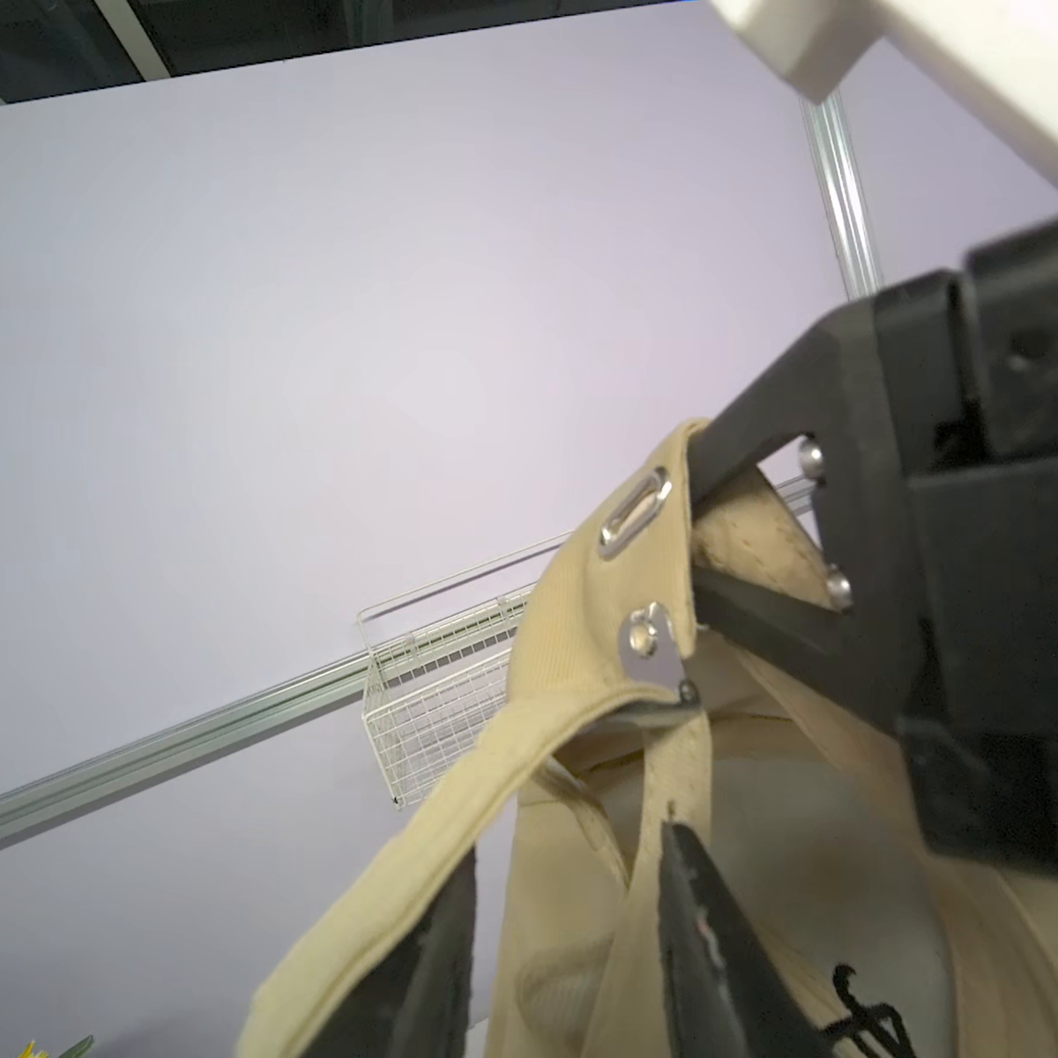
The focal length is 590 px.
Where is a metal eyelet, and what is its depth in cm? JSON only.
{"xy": [633, 521], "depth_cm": 12.7}
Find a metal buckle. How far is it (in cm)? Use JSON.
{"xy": [648, 631], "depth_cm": 11.6}
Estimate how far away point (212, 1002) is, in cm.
59.0
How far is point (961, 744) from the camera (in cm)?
6.6
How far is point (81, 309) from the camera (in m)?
0.534
